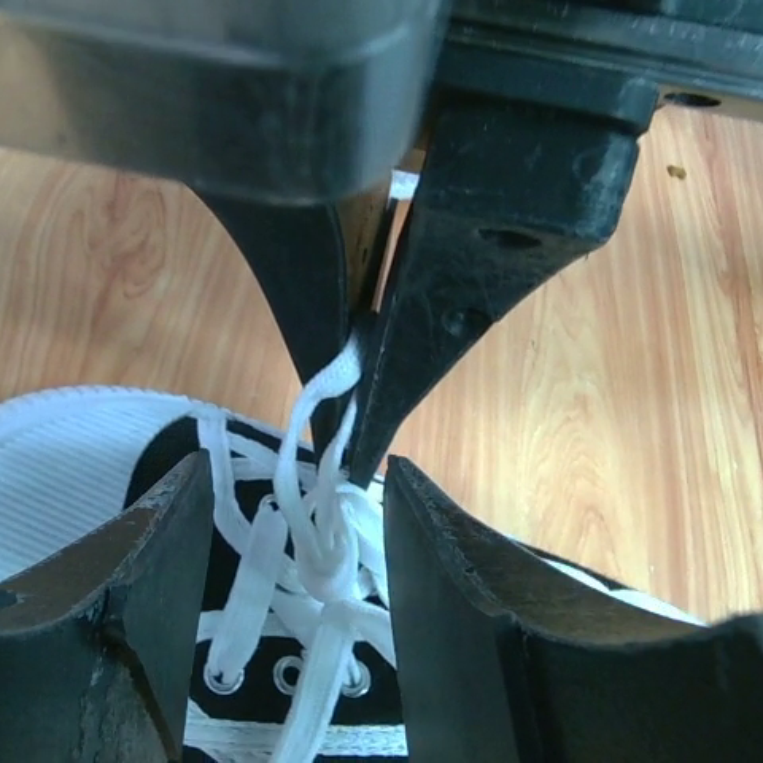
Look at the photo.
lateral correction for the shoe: left
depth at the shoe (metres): 0.17
